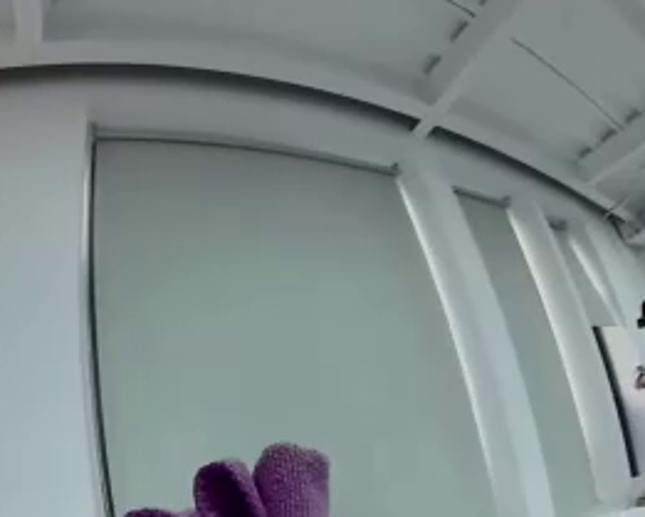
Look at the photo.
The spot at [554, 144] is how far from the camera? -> About 2.83 metres
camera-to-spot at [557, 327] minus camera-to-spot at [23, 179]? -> About 1.18 metres
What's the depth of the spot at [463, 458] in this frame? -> About 1.43 metres
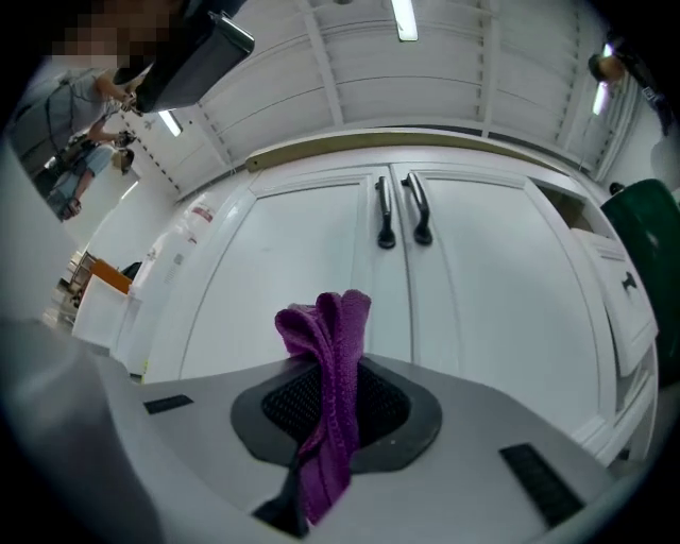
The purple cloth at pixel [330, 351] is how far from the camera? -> About 0.09 metres
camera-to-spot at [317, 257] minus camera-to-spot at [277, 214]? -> About -0.06 metres
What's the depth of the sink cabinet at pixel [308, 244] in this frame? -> About 0.18 metres
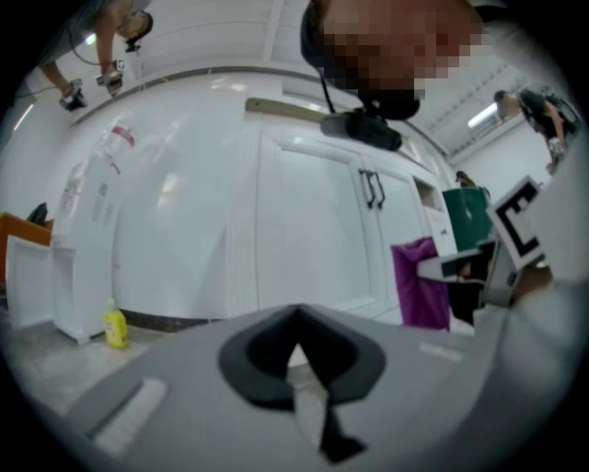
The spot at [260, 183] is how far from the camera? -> About 0.25 metres
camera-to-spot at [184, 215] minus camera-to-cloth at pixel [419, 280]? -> About 0.46 metres
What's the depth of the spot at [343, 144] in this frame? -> About 0.35 metres
